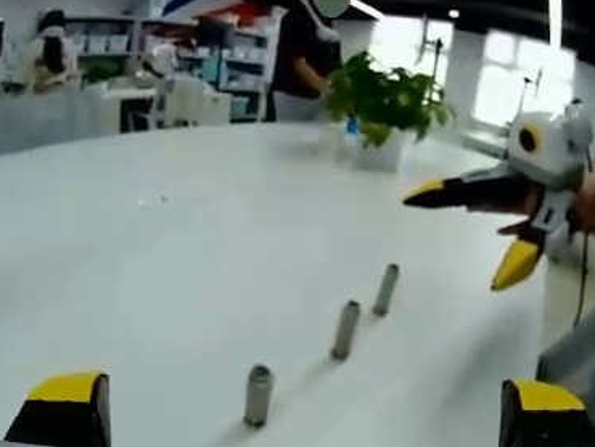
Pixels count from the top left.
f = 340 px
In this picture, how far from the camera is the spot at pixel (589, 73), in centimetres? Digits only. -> 292.5
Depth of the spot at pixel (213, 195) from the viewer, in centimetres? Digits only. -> 60.8
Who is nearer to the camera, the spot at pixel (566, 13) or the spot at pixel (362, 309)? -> spot at pixel (362, 309)
